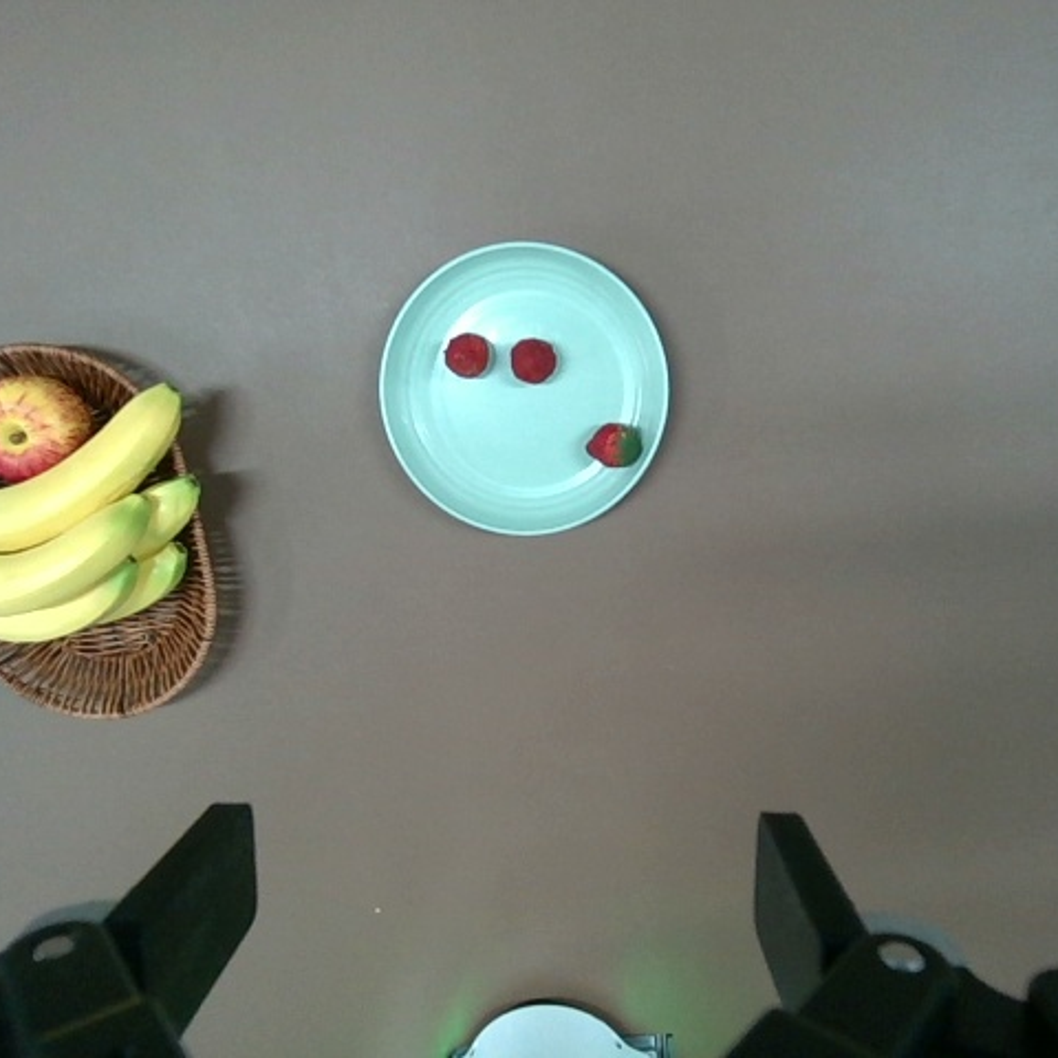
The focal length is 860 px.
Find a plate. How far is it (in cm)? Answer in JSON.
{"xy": [510, 461], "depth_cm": 61.8}
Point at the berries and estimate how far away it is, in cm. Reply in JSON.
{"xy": [468, 355], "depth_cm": 58.4}
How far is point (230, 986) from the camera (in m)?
0.738
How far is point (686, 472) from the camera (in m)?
0.620
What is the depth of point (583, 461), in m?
0.615
